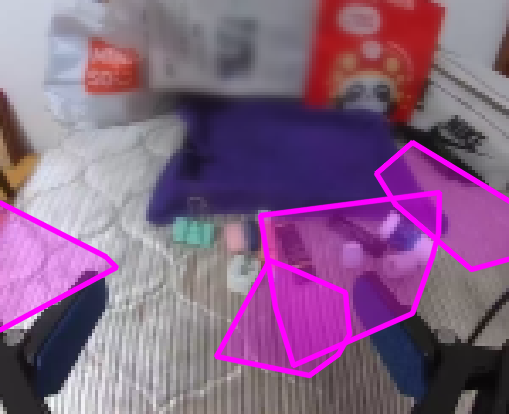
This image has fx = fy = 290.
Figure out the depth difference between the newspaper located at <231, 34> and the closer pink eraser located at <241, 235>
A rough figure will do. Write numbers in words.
eighty millimetres
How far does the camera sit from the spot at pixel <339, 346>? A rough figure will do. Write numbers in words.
two hundred fifty-one millimetres
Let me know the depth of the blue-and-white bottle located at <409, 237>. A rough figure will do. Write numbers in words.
three hundred eleven millimetres
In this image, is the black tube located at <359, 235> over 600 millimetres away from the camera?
no
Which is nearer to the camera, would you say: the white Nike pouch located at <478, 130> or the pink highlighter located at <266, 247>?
the pink highlighter
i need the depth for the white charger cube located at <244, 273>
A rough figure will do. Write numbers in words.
two hundred sixty-eight millimetres
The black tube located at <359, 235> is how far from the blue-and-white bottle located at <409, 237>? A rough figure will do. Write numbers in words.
sixty-three millimetres
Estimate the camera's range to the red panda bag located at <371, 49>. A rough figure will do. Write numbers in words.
four hundred seven millimetres
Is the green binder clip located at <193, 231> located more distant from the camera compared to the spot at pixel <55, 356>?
yes
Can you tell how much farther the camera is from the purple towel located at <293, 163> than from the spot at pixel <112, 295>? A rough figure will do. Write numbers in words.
one hundred fifty-five millimetres
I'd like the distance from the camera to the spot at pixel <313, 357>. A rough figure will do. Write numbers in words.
two hundred forty-four millimetres
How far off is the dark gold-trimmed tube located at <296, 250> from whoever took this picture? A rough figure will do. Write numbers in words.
three hundred eleven millimetres
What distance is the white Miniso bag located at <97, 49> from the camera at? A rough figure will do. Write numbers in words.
three hundred thirty-two millimetres
